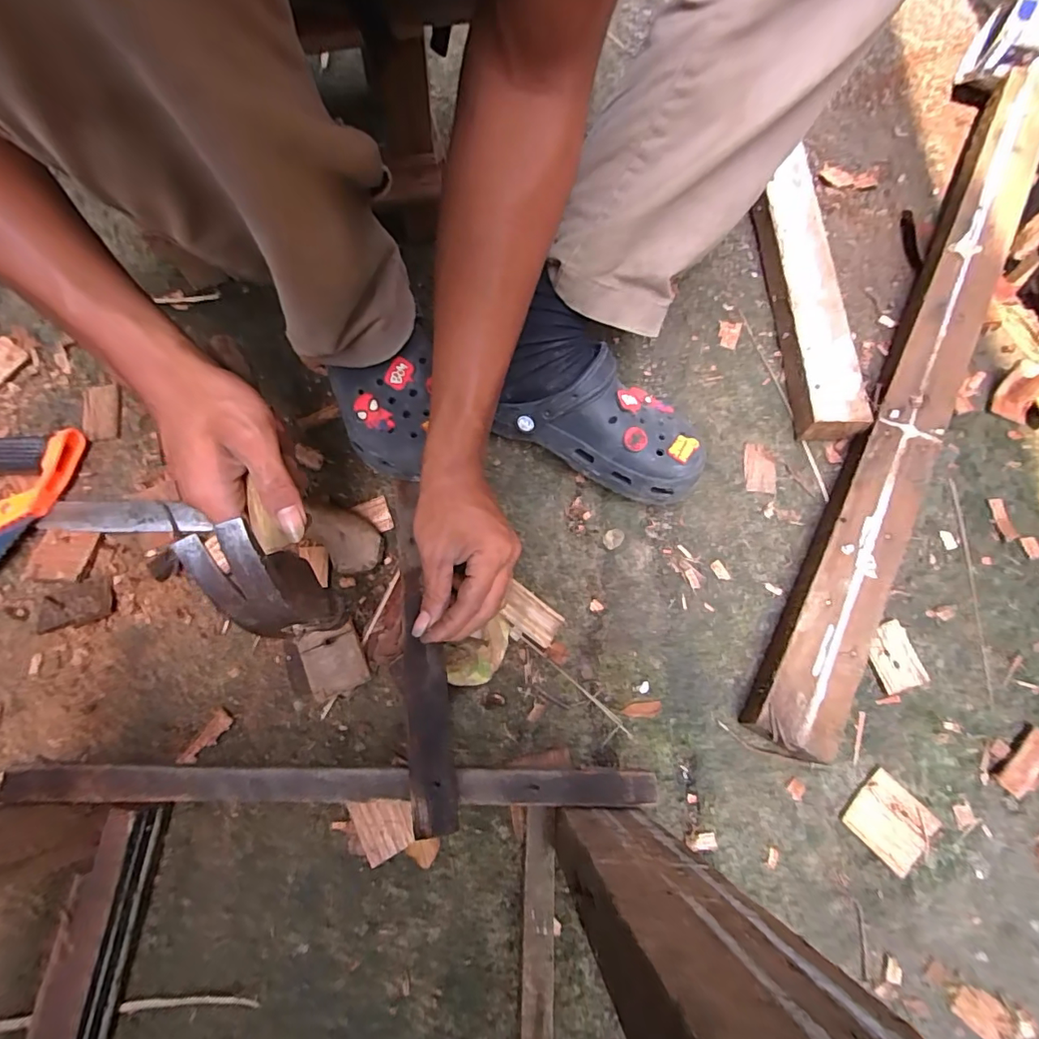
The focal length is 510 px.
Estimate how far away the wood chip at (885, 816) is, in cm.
42.9
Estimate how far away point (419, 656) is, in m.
0.387
